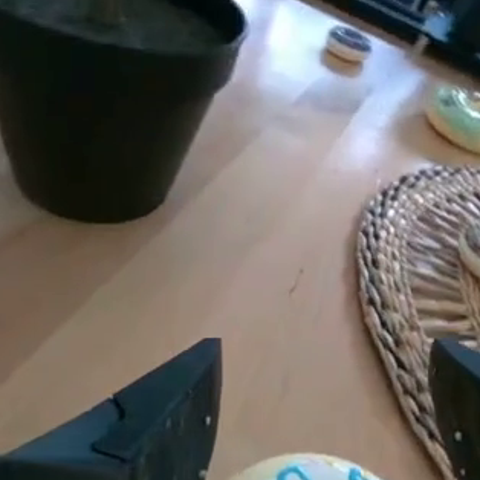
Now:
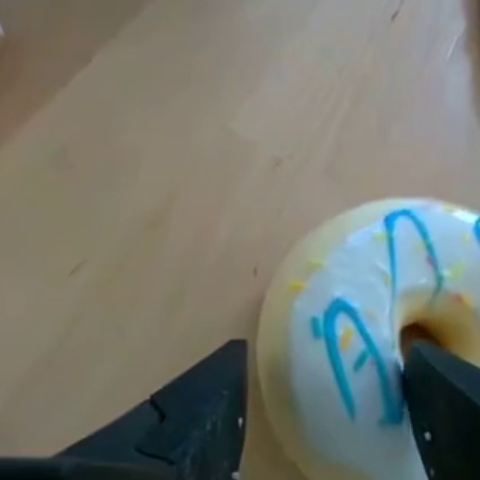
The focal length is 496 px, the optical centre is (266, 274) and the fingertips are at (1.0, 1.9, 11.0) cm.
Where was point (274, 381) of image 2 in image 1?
out of view
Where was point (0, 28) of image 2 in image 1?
out of view
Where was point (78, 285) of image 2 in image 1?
out of view
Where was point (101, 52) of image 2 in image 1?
[62, 327]
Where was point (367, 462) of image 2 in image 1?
out of view
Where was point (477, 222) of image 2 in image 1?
[351, 473]
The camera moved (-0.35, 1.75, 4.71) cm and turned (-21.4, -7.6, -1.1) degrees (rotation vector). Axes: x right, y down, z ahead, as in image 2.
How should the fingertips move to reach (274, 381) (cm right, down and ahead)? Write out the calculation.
In image 1: out of view, so can't triangulate
Estimated depth ~ 11.1 cm
Right of the camera = (x - centre x) * depth / focal length = (274 - 266) * 11.1 / 496 = 0.2 cm
Down from the camera = (y - centre y) * depth / focal length = (381 - 274) * 11.1 / 496 = 2.4 cm
Offset = (right, down, depth) - fingertips = (0.2, 2.4, 11.1) - (1.0, 1.9, 11.0) = (-0.8, 0.5, 0.1) cm
Would the fingertips close on that exact spot? yes
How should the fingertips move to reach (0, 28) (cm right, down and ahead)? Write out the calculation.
In image 1: out of view, so can't triangulate
Estimated depth ~ 14.1 cm
Right of the camera ~ -7.7 cm
Down from the camera ~ -7.1 cm
Offset = (right, down, depth) - fingertips = (-7.7, -7.1, 14.1) - (1.0, 1.9, 11.0) = (-8.7, -9.0, 3.1) cm
Would the fingertips close on that exact spot? no
